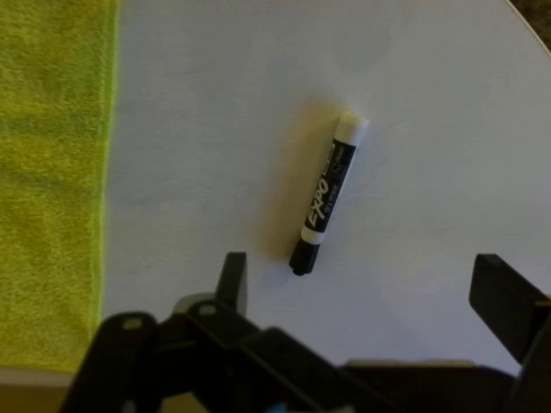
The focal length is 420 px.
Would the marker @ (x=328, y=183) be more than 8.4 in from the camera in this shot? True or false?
true
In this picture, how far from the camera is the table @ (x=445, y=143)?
305 mm
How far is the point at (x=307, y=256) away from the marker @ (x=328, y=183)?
60 mm
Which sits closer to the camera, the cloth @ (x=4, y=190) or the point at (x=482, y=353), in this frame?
the cloth @ (x=4, y=190)
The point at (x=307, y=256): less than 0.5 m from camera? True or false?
true
